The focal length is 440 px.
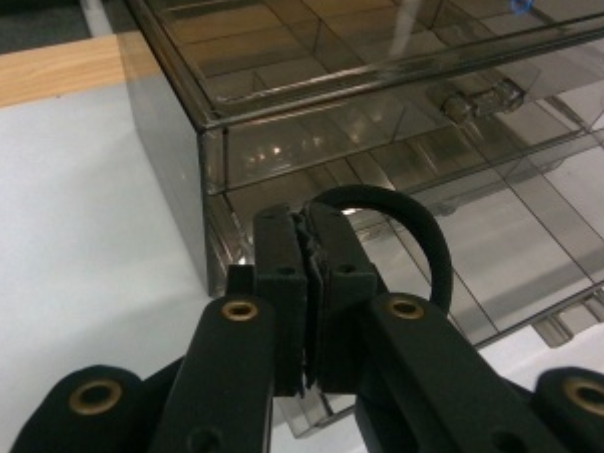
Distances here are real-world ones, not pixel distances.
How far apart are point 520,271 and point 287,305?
20.0cm

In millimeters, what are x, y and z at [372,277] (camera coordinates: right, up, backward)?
(12, -9, -81)

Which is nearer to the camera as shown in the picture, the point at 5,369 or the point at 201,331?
the point at 201,331

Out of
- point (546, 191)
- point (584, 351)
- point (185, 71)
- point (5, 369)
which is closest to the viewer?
point (185, 71)

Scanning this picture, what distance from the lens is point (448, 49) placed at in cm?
17.1

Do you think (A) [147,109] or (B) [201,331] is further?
(A) [147,109]

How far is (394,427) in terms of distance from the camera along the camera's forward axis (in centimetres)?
7.1

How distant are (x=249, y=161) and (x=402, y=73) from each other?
62 mm

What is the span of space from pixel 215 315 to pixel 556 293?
22.0 cm

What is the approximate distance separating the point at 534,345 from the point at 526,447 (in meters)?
0.190

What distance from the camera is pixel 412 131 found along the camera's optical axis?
18.2 cm

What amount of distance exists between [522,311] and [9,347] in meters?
0.242

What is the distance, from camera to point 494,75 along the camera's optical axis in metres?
0.178

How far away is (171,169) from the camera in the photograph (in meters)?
0.186

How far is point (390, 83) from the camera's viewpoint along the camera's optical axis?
0.503 ft

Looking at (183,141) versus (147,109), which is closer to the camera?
(183,141)

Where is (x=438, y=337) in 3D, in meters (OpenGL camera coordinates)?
(0.021, -0.017, -0.069)

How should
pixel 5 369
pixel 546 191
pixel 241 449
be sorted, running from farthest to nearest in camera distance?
1. pixel 546 191
2. pixel 5 369
3. pixel 241 449

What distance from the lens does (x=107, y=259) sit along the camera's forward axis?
0.687ft

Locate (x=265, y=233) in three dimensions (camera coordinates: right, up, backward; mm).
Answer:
(-8, -2, -96)

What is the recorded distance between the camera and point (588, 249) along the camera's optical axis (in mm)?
258

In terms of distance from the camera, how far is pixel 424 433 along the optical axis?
0.056m

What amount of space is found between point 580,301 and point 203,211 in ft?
0.467
